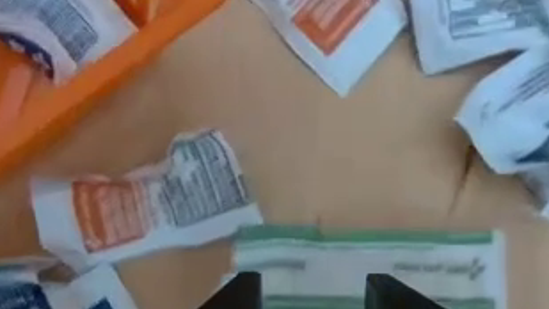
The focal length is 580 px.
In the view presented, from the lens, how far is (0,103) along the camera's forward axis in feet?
0.467

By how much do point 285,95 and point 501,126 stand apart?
0.192 ft

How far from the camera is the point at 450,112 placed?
6.47 inches

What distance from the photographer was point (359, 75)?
16.1cm

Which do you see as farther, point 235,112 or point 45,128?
point 235,112

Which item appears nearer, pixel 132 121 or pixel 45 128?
pixel 45 128

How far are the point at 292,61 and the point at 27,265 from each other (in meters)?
0.086

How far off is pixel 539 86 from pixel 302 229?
7.5 cm

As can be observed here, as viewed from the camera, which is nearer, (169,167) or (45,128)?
(45,128)

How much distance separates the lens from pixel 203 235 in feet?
0.476

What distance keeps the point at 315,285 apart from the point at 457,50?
75mm

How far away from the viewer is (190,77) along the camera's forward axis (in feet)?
0.503

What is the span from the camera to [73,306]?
135 mm

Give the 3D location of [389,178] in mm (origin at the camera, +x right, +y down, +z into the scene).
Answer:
(31, 7, 158)

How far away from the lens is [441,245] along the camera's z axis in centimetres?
15.5

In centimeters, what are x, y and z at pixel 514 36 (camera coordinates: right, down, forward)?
(6.5, -3.2, 16.4)

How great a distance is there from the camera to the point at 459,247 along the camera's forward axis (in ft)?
0.511

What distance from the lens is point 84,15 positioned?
0.461 ft

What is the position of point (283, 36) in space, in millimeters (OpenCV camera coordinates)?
(2, -31, 158)

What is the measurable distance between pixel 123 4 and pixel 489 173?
0.108 m

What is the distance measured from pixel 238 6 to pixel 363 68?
0.038m
